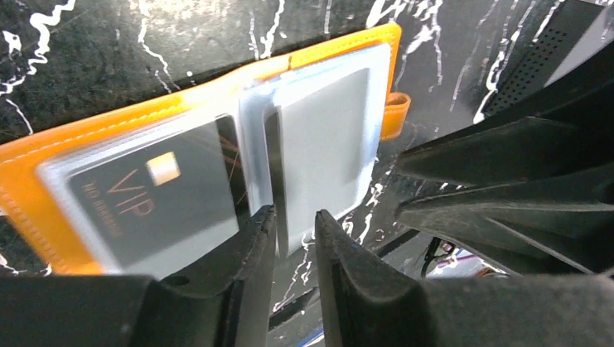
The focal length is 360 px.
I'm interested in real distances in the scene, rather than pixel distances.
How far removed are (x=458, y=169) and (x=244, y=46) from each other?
0.13 metres

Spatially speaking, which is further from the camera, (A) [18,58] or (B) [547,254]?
(B) [547,254]

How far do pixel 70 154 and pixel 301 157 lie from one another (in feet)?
0.28

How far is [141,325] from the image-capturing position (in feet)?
0.10

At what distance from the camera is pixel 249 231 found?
11.1cm

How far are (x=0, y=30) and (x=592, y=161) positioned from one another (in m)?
0.22

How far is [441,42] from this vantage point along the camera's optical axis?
0.642 ft

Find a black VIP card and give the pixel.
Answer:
[153, 193]

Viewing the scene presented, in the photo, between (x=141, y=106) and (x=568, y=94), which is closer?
(x=141, y=106)

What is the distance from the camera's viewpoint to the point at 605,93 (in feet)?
0.47

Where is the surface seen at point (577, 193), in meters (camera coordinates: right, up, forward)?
(0.096, -0.007, 0.128)

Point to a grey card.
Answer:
(327, 127)

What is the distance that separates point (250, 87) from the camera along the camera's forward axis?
128 mm

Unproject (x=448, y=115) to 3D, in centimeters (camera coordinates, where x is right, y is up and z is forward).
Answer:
(10.0, 4.1, 25.5)

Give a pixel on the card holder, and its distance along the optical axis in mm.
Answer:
(21, 185), 99 mm

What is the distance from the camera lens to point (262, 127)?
0.13 metres

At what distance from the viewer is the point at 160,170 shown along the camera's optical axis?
0.12 metres

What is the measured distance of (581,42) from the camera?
0.26 metres

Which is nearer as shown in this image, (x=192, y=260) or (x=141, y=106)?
(x=141, y=106)

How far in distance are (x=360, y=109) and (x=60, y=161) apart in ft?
0.38
